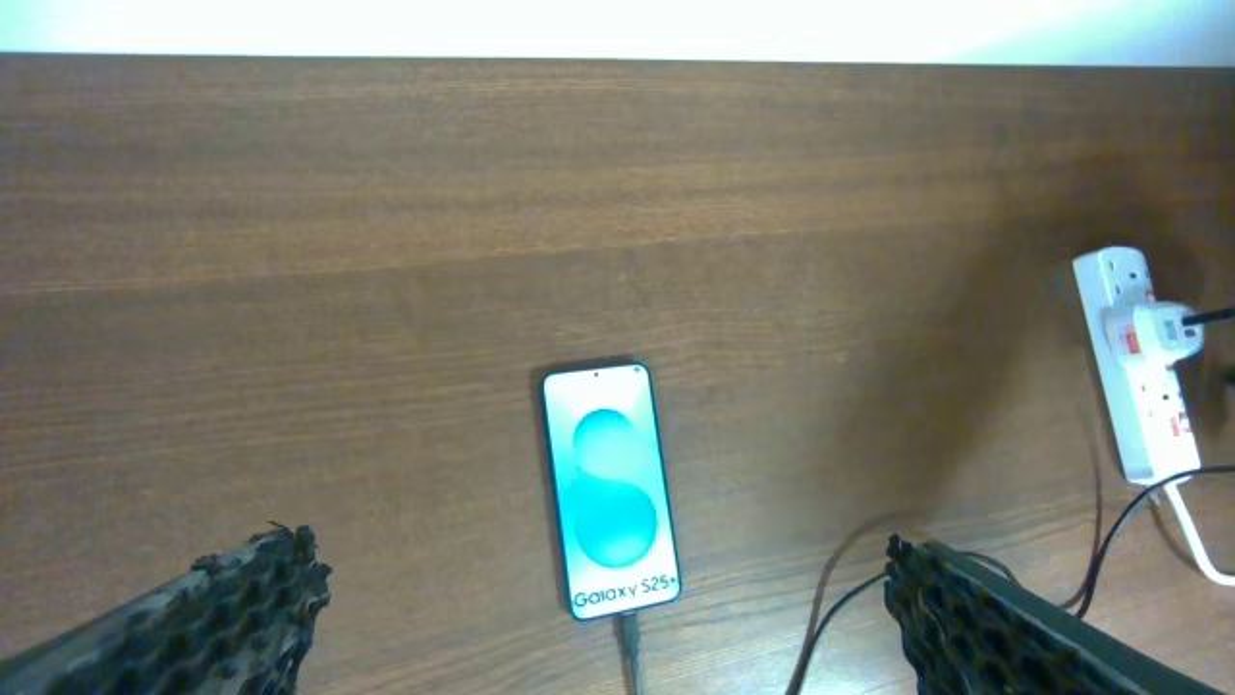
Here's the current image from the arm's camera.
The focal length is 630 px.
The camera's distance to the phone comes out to 16.3 in.
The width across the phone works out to 2.9 in.
